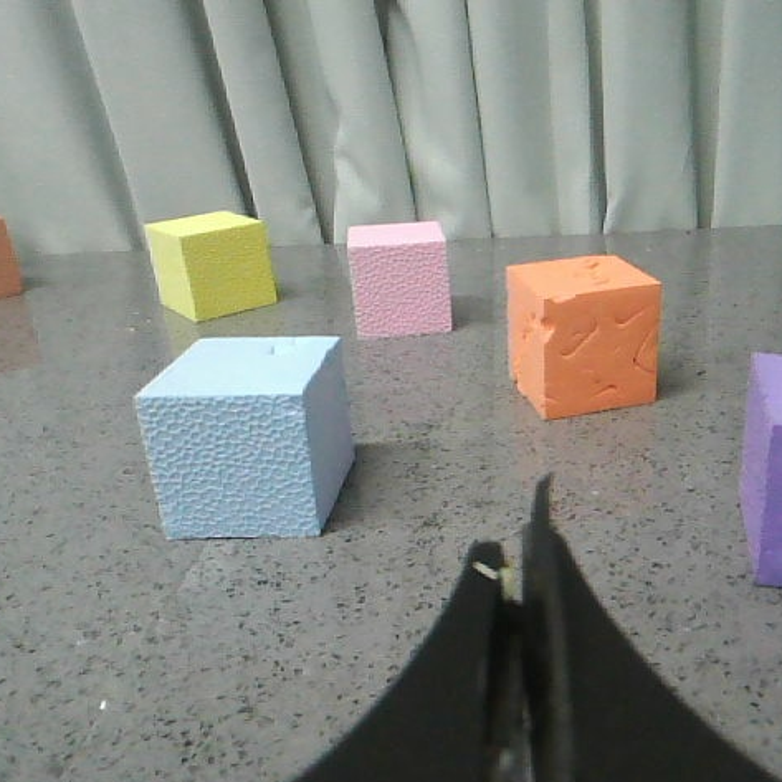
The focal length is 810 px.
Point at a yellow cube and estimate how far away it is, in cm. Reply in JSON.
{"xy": [214, 268], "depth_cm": 55.4}
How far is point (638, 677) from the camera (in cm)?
7.8
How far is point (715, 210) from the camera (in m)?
0.74
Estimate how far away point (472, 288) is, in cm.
60.6
